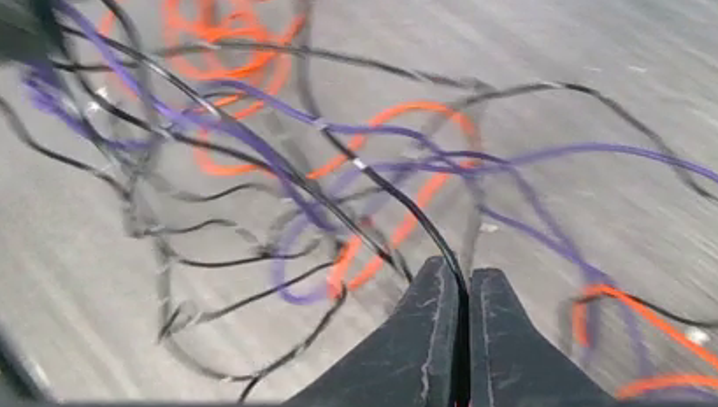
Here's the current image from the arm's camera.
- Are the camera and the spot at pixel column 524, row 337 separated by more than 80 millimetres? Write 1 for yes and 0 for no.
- 1
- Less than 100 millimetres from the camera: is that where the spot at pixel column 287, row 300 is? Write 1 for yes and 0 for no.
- 0
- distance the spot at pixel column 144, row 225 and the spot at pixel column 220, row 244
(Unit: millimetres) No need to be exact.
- around 40 millimetres
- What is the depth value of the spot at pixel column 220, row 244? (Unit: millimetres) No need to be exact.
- around 320 millimetres
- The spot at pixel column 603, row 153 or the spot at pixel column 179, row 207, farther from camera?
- the spot at pixel column 179, row 207
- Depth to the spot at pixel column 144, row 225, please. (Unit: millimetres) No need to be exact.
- around 339 millimetres
